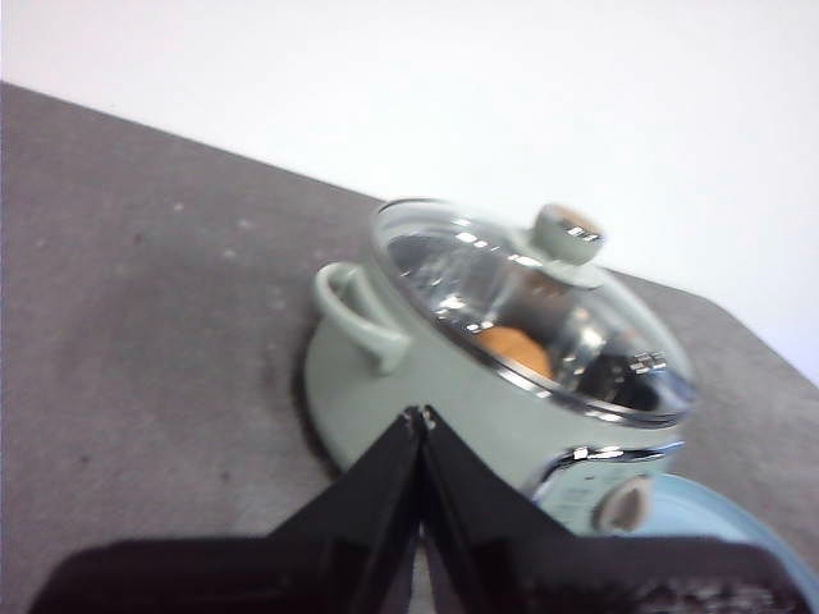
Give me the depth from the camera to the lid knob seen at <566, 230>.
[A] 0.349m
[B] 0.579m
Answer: A
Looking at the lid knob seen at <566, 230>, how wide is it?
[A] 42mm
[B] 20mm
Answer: A
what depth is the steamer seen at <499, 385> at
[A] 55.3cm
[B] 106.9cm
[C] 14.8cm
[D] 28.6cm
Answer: D
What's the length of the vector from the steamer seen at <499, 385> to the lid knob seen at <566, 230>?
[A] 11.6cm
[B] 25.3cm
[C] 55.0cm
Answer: A
